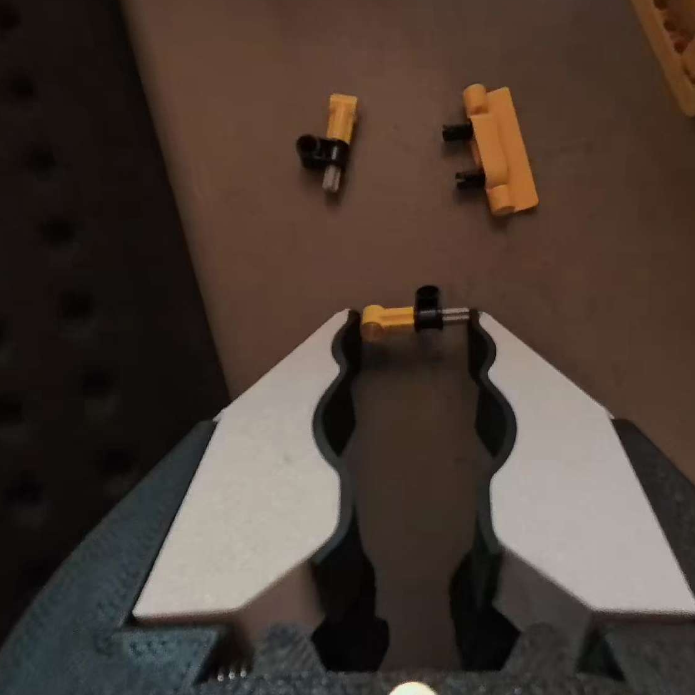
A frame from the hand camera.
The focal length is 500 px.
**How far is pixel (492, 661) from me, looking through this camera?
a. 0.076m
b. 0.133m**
b.

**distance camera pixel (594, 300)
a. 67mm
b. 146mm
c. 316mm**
b.

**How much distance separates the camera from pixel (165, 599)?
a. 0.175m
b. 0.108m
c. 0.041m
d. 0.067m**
d.

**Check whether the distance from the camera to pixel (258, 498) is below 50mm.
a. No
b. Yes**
a.

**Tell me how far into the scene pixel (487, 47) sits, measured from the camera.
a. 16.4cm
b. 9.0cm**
a.

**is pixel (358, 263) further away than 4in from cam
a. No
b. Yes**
b.

